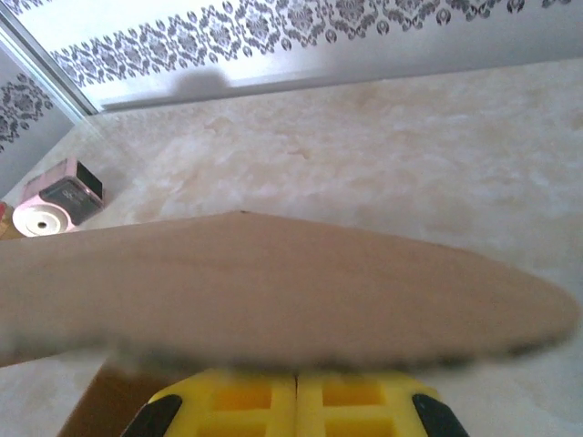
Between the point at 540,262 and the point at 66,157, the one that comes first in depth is the point at 540,262.
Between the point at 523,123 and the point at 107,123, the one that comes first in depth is the point at 523,123.
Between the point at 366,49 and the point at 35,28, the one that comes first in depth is the point at 366,49.
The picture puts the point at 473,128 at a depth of 11.7 in.
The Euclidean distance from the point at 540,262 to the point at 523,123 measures 5.1 in.
